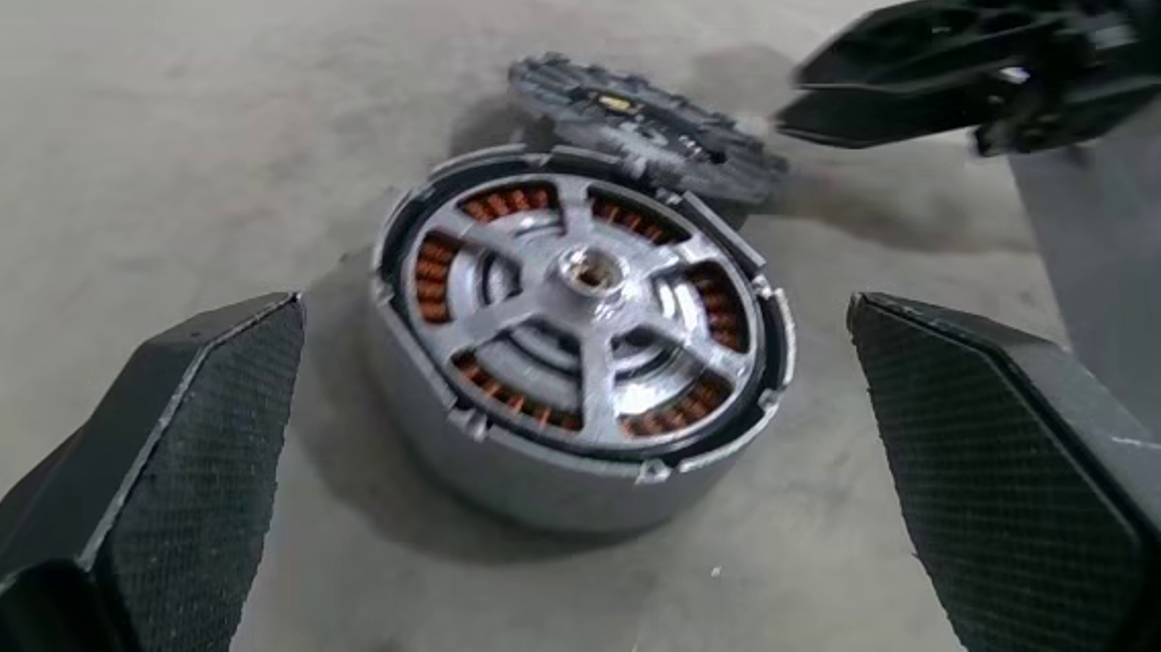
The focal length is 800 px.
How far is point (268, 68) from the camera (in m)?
0.252
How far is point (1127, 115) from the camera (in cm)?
23.9
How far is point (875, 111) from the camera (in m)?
0.243
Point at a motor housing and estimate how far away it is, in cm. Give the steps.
Pixel: (579, 330)
Endpoints: (417, 190), (707, 469)
Size in the image = √((707 - 417)² + (469 - 190)²) = 402 px
Physical size ≈ 8.7 cm
Depth = focal length × physical size / size in the image = 800 × 8.7 / 402 = 17.3 cm
